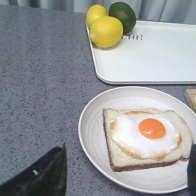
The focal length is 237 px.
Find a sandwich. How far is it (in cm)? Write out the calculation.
Location: (146, 137)
Edge pixels: (106, 139), (192, 139)
Apparent size = 192 - 106 = 86 px
Real size ≈ 13.0 cm
Depth = focal length * real size / apparent size = 237 * 13.0 / 86 = 35.8 cm
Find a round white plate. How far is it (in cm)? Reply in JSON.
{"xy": [94, 130], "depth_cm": 35.6}
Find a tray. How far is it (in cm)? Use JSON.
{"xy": [165, 55], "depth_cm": 57.0}
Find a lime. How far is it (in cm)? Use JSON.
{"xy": [122, 14], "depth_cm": 56.8}
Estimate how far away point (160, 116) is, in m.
0.375
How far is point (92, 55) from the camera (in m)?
0.513
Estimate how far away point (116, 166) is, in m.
0.303
